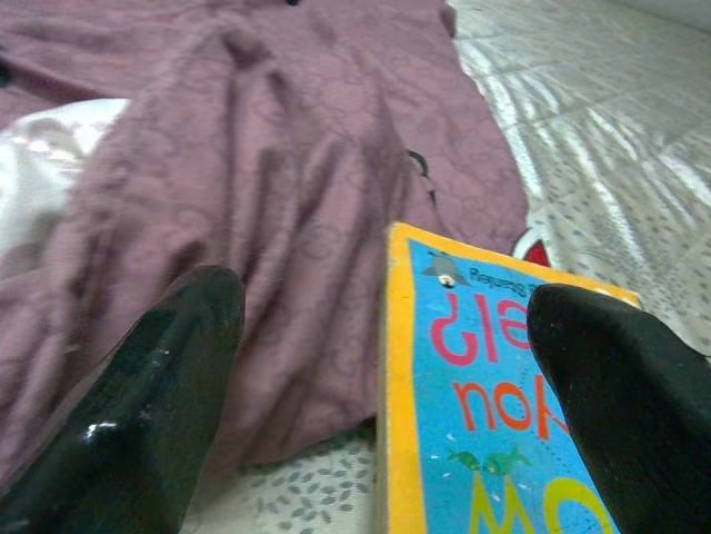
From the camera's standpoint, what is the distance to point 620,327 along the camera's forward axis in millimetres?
72

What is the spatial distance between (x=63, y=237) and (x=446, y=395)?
14.3 cm

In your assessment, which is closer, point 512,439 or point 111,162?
point 111,162

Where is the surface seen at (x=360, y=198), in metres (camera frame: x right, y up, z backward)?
(0.001, 0.027, -0.184)

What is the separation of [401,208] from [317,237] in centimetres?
9.3

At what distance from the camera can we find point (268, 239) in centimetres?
13.8

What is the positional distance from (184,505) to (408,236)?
0.180 meters

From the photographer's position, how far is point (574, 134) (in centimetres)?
48.5

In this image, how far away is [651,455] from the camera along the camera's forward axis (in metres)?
0.063

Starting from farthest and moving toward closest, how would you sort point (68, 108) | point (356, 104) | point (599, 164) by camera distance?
point (599, 164)
point (356, 104)
point (68, 108)

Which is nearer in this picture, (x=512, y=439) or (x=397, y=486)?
(x=397, y=486)

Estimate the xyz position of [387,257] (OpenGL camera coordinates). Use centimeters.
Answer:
(1.4, 0.4, -21.8)

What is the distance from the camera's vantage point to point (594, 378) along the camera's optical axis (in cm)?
7.7

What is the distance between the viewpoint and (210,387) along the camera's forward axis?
0.079 metres

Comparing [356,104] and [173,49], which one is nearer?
[173,49]

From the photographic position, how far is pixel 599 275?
1.029 feet

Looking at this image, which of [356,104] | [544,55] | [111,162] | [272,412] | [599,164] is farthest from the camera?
[544,55]

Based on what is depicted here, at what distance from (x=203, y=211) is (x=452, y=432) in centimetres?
12.3

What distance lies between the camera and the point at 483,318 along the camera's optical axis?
0.218 metres

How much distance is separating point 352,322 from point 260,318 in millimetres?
49

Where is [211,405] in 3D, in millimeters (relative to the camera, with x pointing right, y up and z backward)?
(-26, -25, -80)

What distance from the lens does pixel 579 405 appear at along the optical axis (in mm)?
82

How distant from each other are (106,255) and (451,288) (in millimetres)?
159
